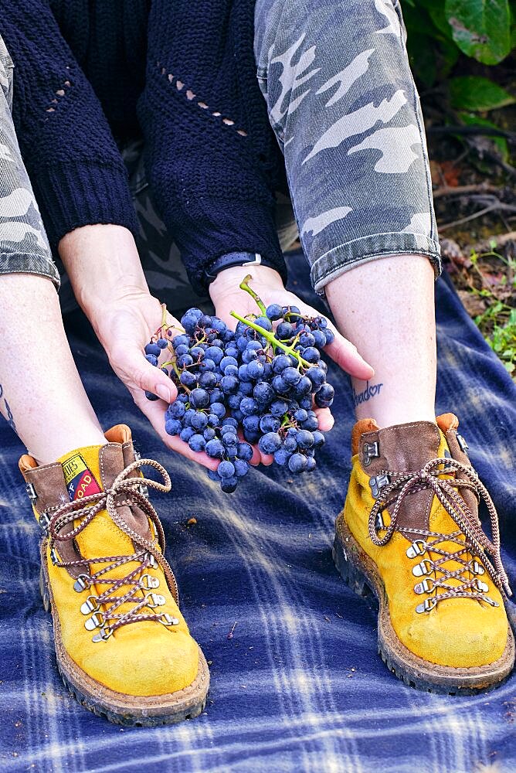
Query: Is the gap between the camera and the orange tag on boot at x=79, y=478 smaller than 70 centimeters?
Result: no
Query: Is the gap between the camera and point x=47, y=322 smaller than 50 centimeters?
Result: no
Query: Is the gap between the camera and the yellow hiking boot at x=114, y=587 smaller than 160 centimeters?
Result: yes
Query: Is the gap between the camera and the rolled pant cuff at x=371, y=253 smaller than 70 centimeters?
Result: no
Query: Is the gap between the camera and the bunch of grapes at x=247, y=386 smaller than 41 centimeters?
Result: no
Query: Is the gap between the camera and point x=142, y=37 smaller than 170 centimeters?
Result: yes
